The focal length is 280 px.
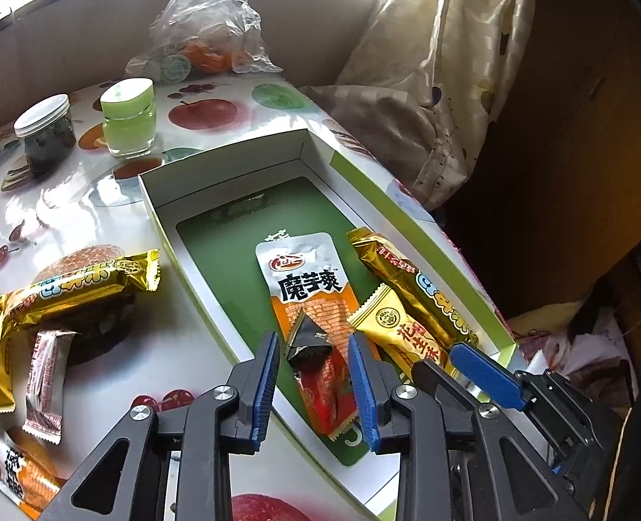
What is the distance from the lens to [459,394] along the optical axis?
4.26 inches

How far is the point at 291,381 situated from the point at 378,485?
0.08m

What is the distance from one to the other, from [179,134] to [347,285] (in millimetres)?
224

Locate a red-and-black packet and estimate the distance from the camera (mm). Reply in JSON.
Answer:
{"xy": [325, 381], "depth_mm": 122}

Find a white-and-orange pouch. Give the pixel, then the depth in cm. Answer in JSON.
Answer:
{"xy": [300, 277], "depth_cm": 17.1}

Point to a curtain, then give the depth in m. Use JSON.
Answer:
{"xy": [441, 69], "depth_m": 0.411}

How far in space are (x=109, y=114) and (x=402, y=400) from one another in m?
0.28

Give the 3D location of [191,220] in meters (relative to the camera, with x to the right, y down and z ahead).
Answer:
(-0.090, -0.029, 0.179)

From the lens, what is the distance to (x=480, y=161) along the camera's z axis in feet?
2.01

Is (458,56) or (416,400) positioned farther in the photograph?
(458,56)

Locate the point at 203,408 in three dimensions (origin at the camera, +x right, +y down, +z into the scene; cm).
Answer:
(-3.4, 4.3, 6.7)

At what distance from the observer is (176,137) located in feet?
0.77

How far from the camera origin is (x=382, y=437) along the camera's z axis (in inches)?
2.52

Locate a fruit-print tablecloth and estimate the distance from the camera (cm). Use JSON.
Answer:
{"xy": [203, 114], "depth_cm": 26.8}

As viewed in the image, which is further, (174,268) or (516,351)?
(516,351)

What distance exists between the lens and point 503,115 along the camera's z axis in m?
0.52

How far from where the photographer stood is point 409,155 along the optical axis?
0.53m

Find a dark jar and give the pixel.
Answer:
[46, 133]

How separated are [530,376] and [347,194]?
0.19 m

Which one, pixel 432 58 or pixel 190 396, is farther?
pixel 432 58

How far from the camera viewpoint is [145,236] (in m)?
0.17

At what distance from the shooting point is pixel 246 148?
0.649 feet

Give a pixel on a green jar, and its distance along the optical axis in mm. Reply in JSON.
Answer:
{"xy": [127, 116], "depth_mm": 173}
